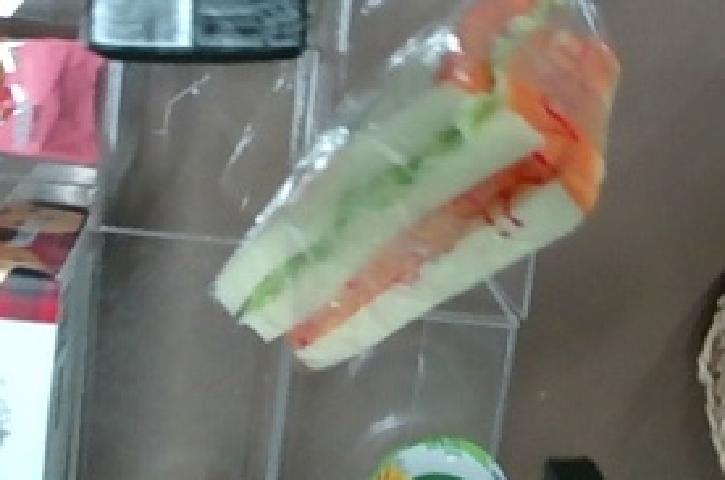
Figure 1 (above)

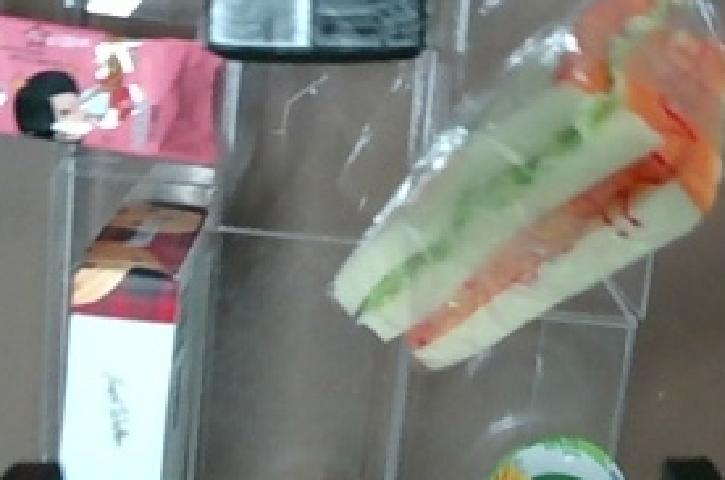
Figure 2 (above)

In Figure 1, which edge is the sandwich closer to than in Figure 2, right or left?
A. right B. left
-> B
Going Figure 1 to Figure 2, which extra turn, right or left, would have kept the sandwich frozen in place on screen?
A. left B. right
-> B
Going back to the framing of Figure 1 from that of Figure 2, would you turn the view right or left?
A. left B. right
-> B
